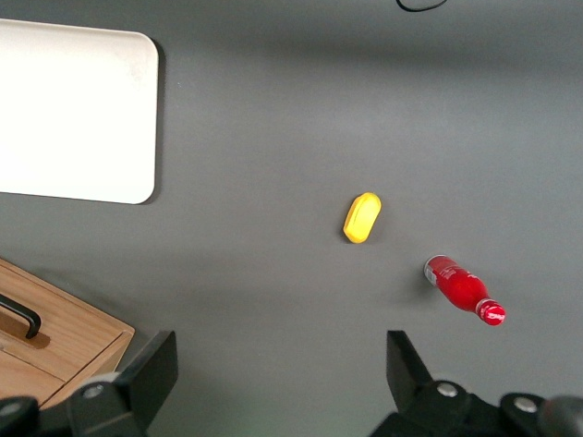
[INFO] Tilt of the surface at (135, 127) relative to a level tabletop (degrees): 0
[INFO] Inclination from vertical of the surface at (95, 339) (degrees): 1
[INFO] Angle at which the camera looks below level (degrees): 81
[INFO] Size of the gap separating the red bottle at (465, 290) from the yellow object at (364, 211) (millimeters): 115
